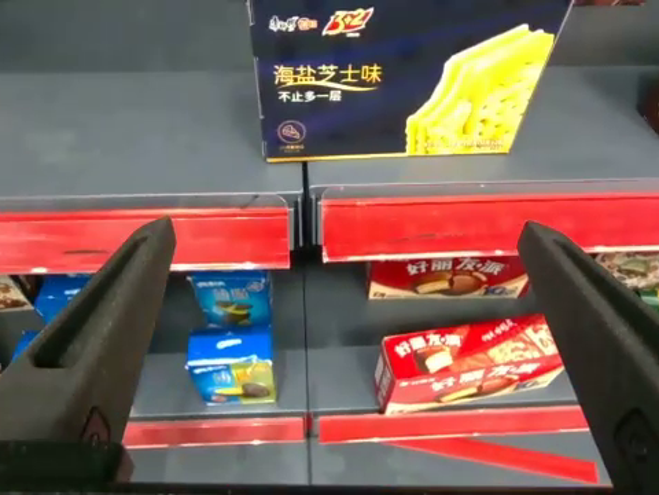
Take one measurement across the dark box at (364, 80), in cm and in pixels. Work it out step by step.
True size ≈ 16.2 cm
Edge pixels: (258, 80), (537, 80)
Size in the image = 537 − 258 = 279 px
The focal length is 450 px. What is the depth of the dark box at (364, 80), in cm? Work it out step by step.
Distance from the camera = focal length × true size ÷ size in the image = 450 × 16.2 ÷ 279 = 26.1 cm
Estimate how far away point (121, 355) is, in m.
0.090
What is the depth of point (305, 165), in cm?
31.2
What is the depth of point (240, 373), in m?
0.548
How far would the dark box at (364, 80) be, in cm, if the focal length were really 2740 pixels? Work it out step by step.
Distance from the camera = focal length × true size ÷ size in the image = 2740 × 16.2 ÷ 279 = 159.1 cm
